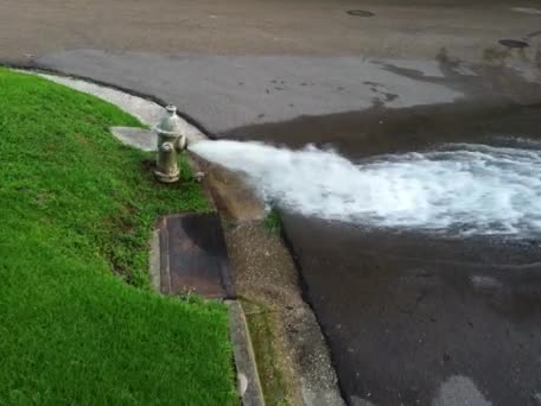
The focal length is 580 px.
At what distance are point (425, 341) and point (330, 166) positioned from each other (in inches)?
105

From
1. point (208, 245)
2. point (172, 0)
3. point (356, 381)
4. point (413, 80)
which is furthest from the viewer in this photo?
point (172, 0)

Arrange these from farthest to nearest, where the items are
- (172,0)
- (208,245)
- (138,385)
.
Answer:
(172,0) → (208,245) → (138,385)

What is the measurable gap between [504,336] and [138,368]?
101 inches

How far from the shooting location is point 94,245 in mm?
4225

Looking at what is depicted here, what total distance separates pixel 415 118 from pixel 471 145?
3.12 ft

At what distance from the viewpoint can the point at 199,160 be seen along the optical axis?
619cm

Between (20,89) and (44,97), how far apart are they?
341mm

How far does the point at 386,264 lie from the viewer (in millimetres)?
4784

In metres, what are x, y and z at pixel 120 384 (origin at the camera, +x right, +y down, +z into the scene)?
(-0.80, 0.97, 3.06)

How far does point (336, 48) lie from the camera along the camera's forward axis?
10578 mm

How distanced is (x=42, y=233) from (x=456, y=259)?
10.9 ft

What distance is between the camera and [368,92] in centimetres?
864

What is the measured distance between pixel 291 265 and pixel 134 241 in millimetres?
1268

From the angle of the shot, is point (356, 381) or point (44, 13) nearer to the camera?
point (356, 381)

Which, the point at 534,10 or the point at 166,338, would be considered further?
the point at 534,10

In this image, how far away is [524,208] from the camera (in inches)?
230

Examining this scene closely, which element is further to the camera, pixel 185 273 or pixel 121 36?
pixel 121 36

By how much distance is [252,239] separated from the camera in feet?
16.3

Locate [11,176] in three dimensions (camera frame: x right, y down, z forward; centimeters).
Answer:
(-212, -22, 464)

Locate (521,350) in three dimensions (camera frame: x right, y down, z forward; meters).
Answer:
(1.72, 1.01, 4.03)

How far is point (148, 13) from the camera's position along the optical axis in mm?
11723

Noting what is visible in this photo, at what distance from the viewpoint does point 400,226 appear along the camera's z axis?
209 inches
